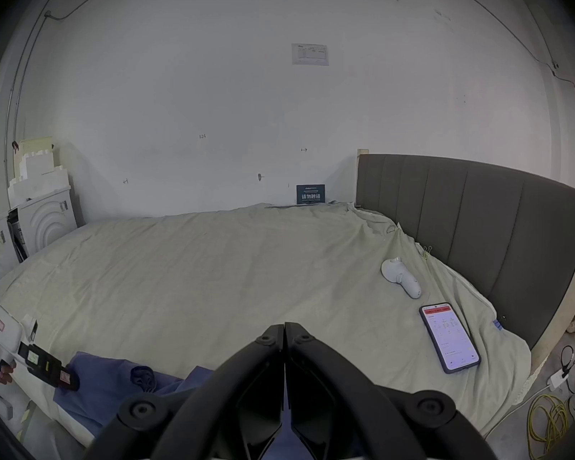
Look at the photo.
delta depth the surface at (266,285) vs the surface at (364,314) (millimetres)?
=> 100
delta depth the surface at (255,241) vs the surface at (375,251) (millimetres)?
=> 120
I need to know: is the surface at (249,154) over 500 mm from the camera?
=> Yes.
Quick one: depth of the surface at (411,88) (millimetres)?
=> 1007
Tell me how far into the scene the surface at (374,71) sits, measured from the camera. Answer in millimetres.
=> 974
